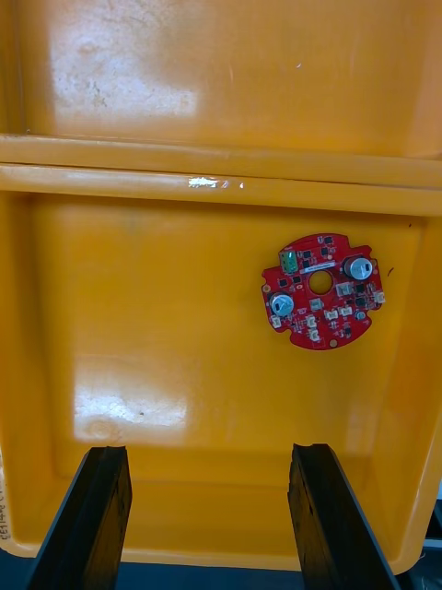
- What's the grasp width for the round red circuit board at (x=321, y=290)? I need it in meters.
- About 0.090 meters across.
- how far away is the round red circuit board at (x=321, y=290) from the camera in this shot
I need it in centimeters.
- 28.3 centimeters.
